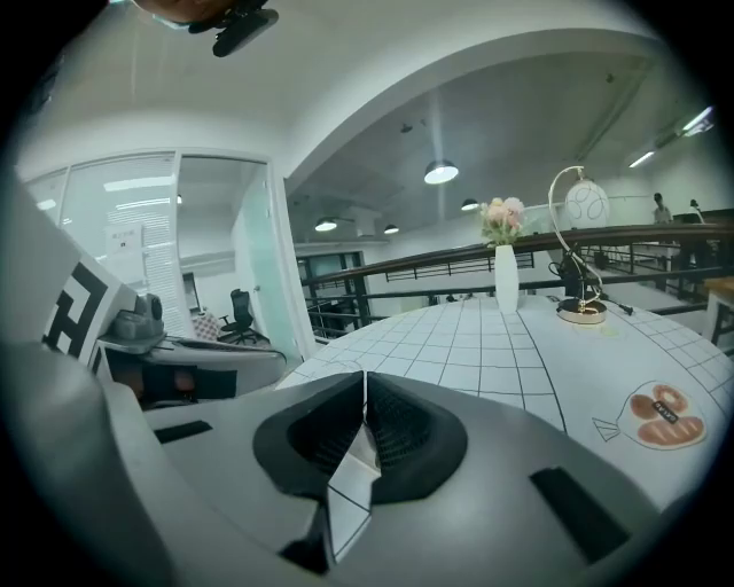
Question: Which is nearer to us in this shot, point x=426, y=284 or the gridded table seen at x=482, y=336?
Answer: The gridded table seen at x=482, y=336

